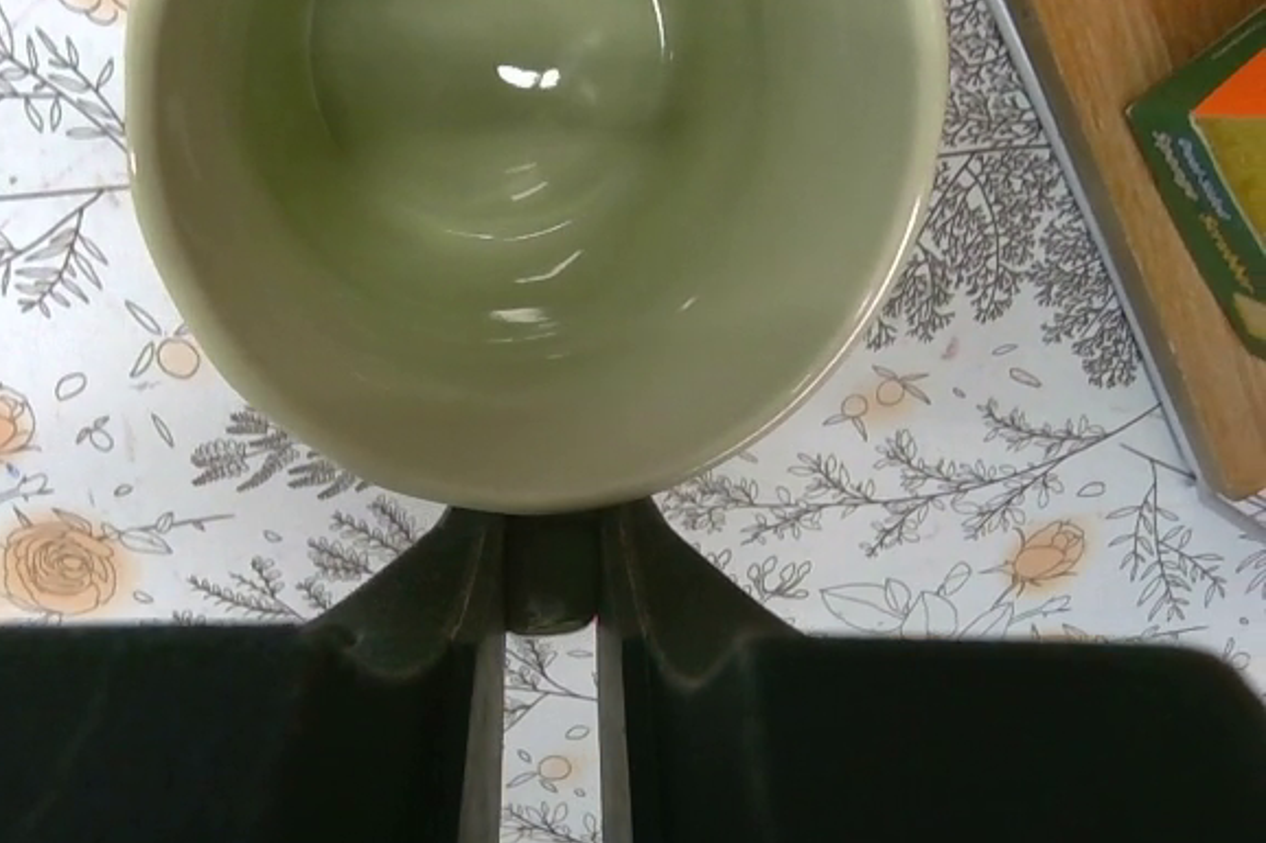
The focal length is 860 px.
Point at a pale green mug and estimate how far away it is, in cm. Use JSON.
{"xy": [537, 130], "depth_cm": 16.4}
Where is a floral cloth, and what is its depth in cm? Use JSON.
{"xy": [982, 480], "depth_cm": 21.4}
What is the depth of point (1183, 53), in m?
0.17
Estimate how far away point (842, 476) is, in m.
0.21
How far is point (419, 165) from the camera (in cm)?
16.4
